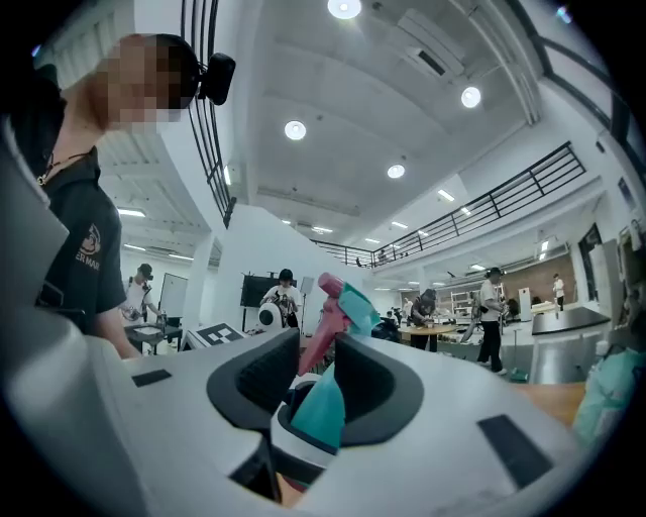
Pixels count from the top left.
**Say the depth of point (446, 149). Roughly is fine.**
2.7m.

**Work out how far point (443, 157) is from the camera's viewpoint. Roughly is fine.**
3.0m.

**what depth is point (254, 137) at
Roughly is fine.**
3.1m.

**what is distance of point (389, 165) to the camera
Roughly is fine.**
3.6m.

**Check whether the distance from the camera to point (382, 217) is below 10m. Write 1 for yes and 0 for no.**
1

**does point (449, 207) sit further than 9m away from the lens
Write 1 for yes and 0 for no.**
0

